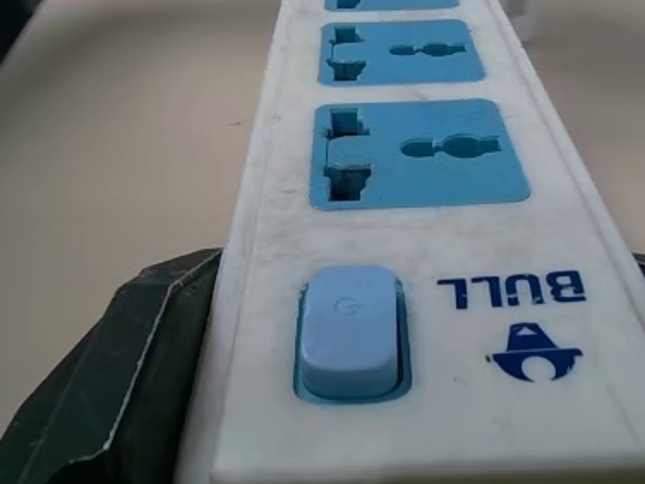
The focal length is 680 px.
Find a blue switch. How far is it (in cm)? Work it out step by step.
Position in the image: (347, 332)
Opposite edges: (297, 334), (405, 334)
Span in pixels = 405 − 297 = 108 px
True span ≈ 1.1 cm
Distance = focal length × true span / span in pixels = 680 × 1.1 / 108 = 6.9 cm
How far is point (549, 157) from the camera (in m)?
0.102
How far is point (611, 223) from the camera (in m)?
0.085
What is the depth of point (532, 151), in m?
0.103
